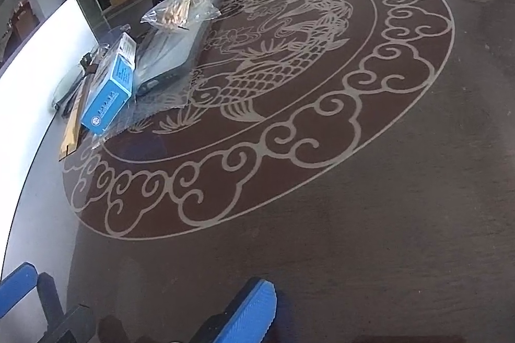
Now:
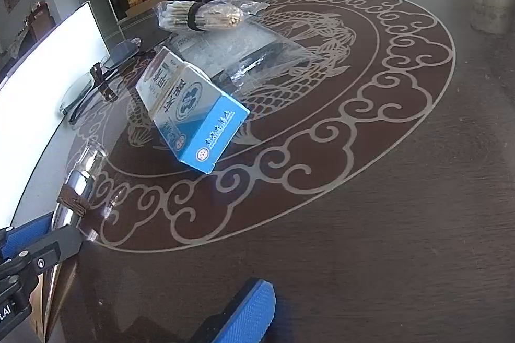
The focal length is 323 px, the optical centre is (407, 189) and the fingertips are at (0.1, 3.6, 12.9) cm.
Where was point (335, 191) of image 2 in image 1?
[344, 163]
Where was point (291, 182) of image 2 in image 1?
[299, 157]
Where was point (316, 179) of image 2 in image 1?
[324, 152]
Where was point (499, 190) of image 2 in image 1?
[505, 156]
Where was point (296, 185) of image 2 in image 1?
[305, 159]
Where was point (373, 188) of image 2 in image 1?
[382, 159]
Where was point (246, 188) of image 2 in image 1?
[253, 165]
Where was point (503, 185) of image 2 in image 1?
[509, 151]
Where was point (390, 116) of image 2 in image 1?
[394, 87]
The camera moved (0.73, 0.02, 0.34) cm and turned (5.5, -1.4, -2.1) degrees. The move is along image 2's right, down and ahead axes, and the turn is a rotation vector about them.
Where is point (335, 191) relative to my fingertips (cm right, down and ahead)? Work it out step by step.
Match in image 1: (344, 163)
Lens distortion: small
With the camera's turn undone = (344, 163) rotated by (-5.5, 1.4, 2.1) degrees = (353, 192)
Disparity in x = 353 - 335 = 18 px
Pixels from centre = 353 - 407 = -54 px
Depth = (focal length · move right - pixels from centre · move ahead) / disparity = (323 · 0.73 - (-54) · 0.34) / 18 = (235.79 - (-18.36)) / 18 = 254.15 / 18 = 14.1 cm
Right of the camera = (x - centre x) · depth / focal length = (335 - 407) · 14.1 / 323 = -3.1 cm
Down from the camera = (y - centre y) · depth / focal length = (191 - 189) · 14.1 / 323 = 0.1 cm
Offset = (right, down, depth) - fingertips = (-3.1, 0.1, 14.1) - (0.1, 3.6, 12.9) = (-3.2, -3.5, 1.2) cm
Between the fingers? no
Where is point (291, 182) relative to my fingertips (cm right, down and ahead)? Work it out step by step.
Match in image 1: (299, 157)
Lens distortion: small
With the camera's turn undone = (299, 157) rotated by (-5.5, 1.4, 2.1) degrees = (309, 184)
Disparity in x = 309 - 291 = 18 px
Pixels from centre = 309 - 407 = -98 px
Depth = (focal length · move right - pixels from centre · move ahead) / disparity = (323 · 0.73 - (-98) · 0.34) / 18 = (235.79 - (-33.32)) / 18 = 269.11 / 18 = 15.0 cm
Right of the camera ≈ -5.6 cm
Down from the camera ≈ -0.3 cm
Offset = (right, down, depth) - fingertips = (-5.6, -0.3, 15.0) - (0.1, 3.6, 12.9) = (-5.7, -3.9, 2.1) cm
Between the fingers? no
